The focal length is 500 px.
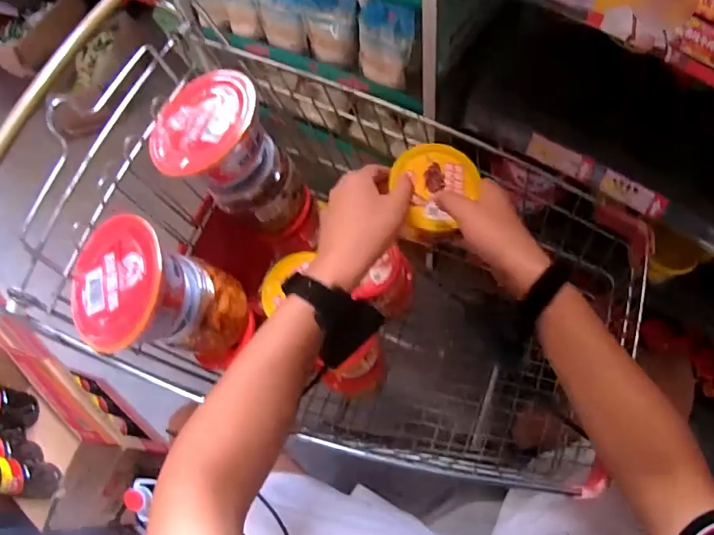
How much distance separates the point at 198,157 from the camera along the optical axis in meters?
0.513

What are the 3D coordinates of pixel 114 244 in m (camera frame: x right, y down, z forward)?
(-0.255, -0.023, 0.480)

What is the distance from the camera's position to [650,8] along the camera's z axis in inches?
14.92

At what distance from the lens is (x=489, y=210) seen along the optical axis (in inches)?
17.95

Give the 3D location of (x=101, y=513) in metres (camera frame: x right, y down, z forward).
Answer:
(-0.616, 0.563, 0.954)

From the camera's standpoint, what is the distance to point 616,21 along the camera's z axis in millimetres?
406

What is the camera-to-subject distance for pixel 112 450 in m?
0.919

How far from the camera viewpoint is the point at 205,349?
0.560 m

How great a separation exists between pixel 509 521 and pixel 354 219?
46.9cm

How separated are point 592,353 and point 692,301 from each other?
60.1 centimetres

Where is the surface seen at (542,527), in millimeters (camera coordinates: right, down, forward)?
(234, 350, 567)

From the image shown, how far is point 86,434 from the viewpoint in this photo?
853mm

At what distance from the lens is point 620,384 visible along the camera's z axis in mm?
377

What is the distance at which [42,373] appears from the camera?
95.4 cm
